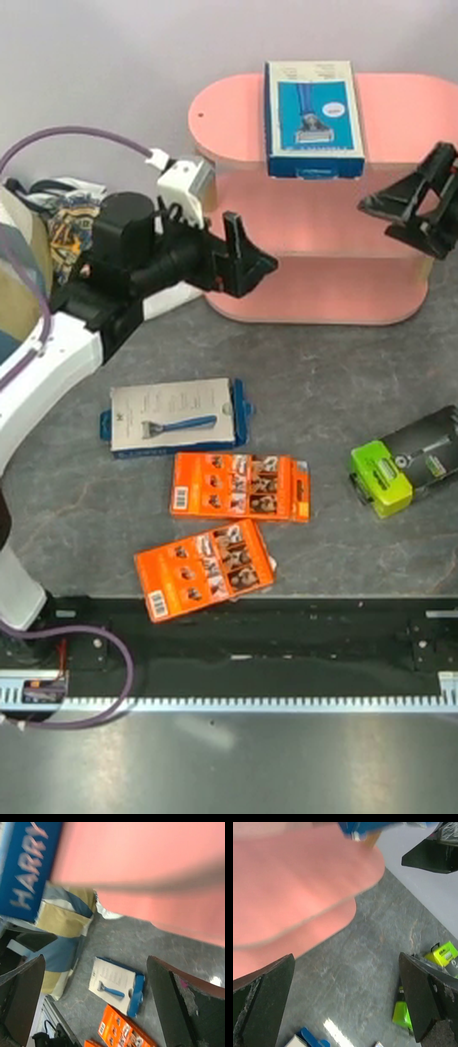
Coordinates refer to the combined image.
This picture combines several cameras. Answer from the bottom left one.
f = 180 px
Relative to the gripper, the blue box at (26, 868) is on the left.
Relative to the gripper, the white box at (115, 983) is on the right.
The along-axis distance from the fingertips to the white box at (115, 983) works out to 15.6 centimeters.
